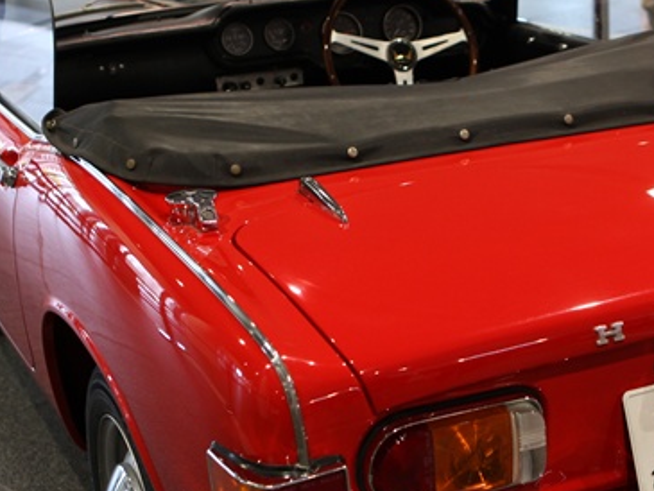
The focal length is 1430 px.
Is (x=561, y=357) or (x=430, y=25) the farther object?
(x=430, y=25)

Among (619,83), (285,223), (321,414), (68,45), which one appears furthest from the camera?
(68,45)

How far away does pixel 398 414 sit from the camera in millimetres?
2005

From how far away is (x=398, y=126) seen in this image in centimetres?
260

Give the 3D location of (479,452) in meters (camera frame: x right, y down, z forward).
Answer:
(0.22, 0.30, 2.06)

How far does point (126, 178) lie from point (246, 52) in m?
1.05

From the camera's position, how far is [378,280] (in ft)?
7.03

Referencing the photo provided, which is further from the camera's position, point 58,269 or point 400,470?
point 58,269

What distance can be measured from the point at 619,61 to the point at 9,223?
4.26 feet

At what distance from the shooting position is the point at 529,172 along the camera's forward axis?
8.17 ft

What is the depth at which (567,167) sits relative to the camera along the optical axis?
2.52m

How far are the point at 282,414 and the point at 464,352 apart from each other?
268 millimetres

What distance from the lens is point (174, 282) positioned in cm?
220

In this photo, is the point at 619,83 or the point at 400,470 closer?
the point at 400,470

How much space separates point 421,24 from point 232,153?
1.13m

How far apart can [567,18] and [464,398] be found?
275 inches

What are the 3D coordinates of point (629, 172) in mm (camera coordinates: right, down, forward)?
(535, -129, 2490)

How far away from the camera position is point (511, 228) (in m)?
2.28

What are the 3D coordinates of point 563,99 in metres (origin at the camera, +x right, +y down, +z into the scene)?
(0.46, -0.28, 2.73)

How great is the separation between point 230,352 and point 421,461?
1.02 feet

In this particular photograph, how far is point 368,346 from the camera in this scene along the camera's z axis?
1.99 metres

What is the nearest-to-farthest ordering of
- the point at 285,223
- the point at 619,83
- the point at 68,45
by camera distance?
the point at 285,223 < the point at 619,83 < the point at 68,45

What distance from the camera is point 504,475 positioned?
81.7 inches
